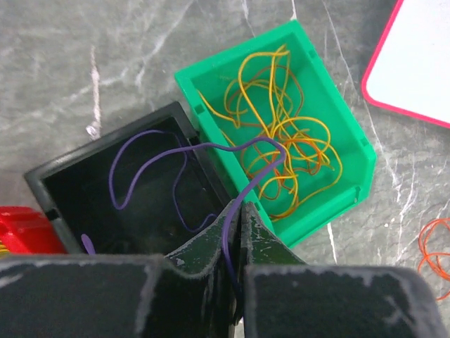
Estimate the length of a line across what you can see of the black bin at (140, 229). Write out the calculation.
Real size ≈ 11.5 cm
Opposite edges: (57, 233), (207, 157)
Size in the image = √((207 - 57)² + (233 - 157)²) = 168 px
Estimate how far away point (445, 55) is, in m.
0.316
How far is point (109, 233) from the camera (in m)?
0.281
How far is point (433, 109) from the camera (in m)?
0.345
